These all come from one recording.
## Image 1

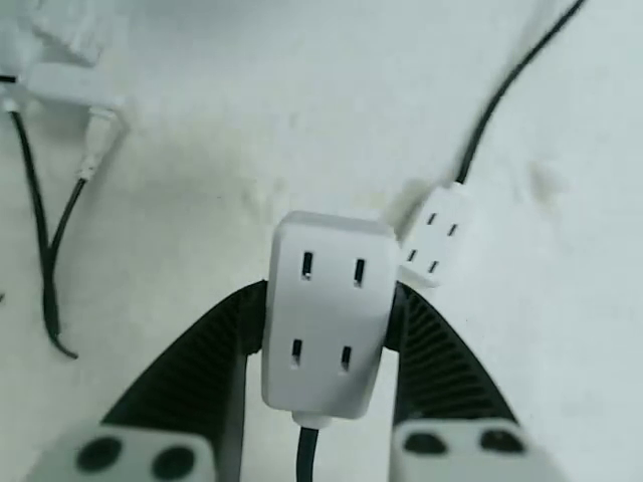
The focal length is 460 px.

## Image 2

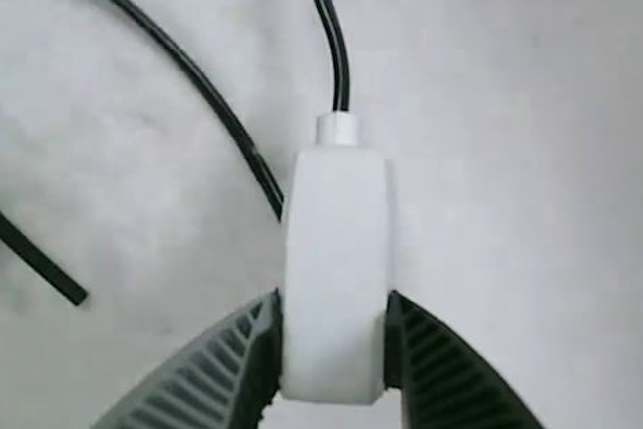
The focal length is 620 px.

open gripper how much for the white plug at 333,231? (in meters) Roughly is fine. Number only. 0.02
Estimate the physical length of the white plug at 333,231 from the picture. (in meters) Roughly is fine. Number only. 0.05
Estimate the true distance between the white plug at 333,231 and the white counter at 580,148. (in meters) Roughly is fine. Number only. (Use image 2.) 0.08
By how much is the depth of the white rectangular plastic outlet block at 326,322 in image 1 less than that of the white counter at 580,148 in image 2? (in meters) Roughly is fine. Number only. 0.04
